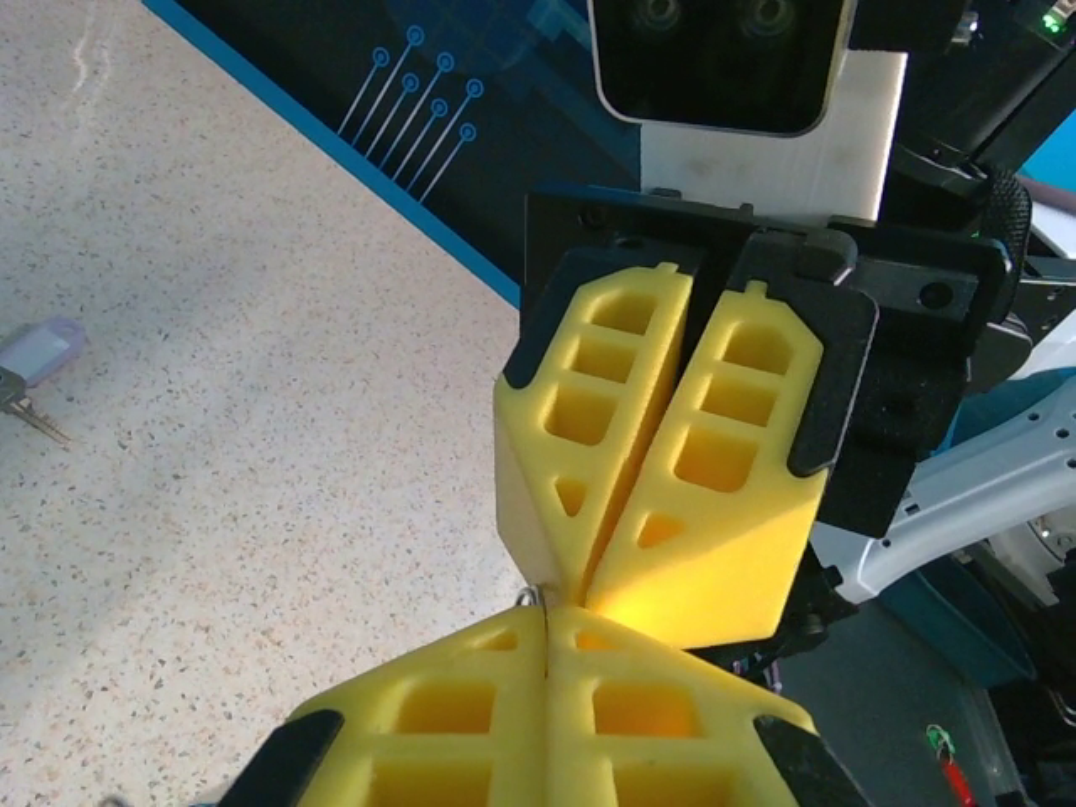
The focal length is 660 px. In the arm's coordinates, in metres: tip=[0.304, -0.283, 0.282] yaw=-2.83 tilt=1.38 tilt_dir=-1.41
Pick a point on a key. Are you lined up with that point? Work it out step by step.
Key: at (17, 404)
Where the gripper would land, going straight down: (546, 642)
Gap right in the picture ≈ -0.142 m
Gap up in the picture ≈ 0.196 m
Picture right, in the arm's axes = (cos(yaw), sin(yaw)) = (cos(-2.83), sin(-2.83)) = (-0.952, -0.307)
Picture up, in the arm's axes = (-sin(yaw), cos(yaw)) = (0.307, -0.952)
Move = gap right × picture right + gap up × picture up = -0.142 × (-0.952, -0.307) + 0.196 × (0.307, -0.952) = (0.195, -0.143) m
Target = tip + move = (0.304, -0.283) + (0.195, -0.143) = (0.499, -0.426) m
Length of the move = √(0.195² + (-0.143)²) = 0.242 m
Lined up (within 0.02 m)? 0.242 ≥ 0.02, so no
